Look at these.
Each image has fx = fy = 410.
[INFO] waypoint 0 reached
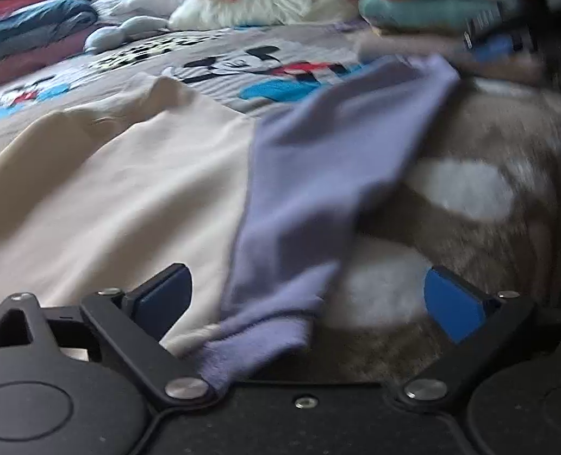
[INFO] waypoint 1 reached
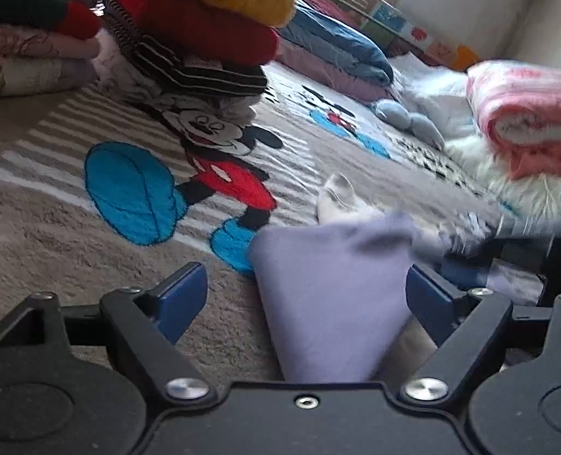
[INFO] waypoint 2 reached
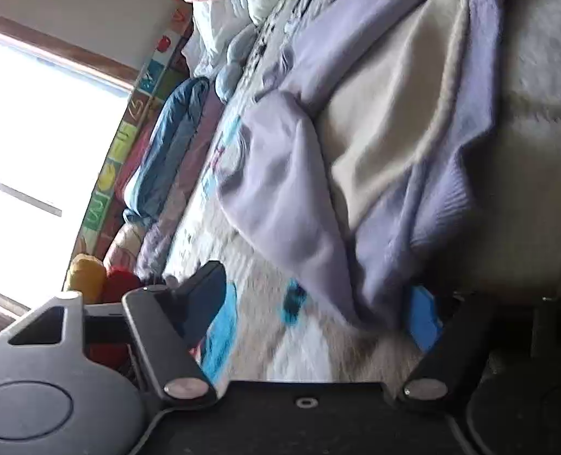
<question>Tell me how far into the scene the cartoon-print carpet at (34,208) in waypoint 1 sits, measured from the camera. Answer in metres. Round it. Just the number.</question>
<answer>0.21</answer>
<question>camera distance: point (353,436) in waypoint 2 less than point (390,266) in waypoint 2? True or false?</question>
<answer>True</answer>
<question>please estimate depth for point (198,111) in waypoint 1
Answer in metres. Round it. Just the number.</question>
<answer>0.48</answer>
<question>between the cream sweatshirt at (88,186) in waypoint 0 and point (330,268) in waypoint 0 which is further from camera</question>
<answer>cream sweatshirt at (88,186) in waypoint 0</answer>
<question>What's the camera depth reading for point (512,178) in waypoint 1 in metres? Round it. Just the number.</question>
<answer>0.99</answer>
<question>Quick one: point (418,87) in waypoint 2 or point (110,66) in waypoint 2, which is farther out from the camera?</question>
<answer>point (110,66) in waypoint 2</answer>
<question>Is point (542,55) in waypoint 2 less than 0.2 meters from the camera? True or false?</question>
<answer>True</answer>
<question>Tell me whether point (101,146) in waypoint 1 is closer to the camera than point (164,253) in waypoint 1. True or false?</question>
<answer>False</answer>
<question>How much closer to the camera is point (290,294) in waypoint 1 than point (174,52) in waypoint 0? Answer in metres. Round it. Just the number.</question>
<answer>0.51</answer>
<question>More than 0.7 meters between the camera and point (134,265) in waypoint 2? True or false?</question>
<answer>True</answer>
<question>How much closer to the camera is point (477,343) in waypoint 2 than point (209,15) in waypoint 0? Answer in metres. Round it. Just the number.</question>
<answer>0.88</answer>
